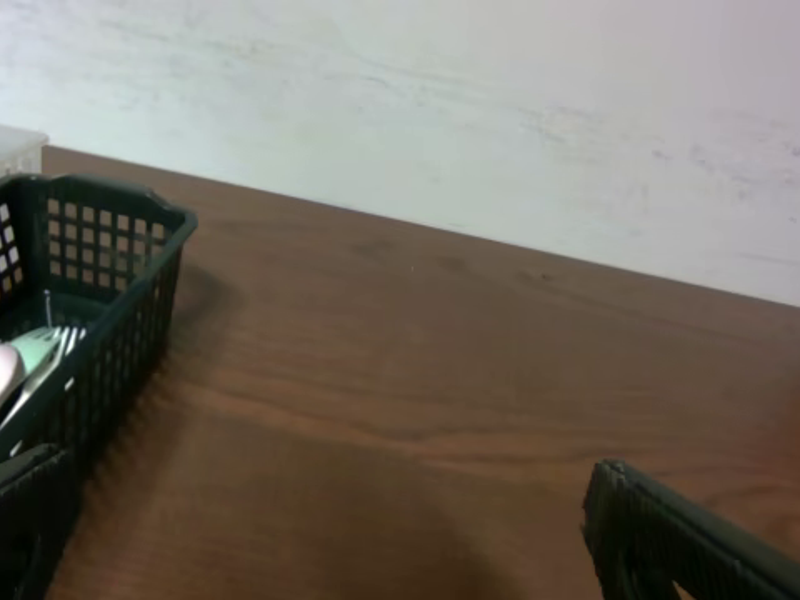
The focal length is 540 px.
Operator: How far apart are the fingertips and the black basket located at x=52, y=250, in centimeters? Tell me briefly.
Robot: 33.4 cm.
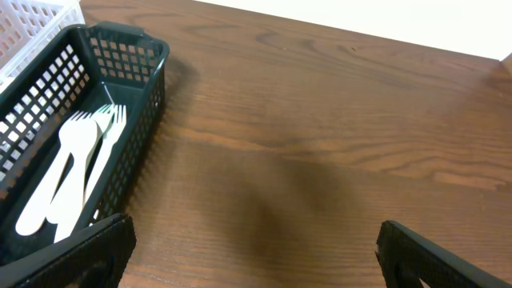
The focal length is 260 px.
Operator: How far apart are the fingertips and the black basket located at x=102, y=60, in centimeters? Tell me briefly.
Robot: 35.6 cm.
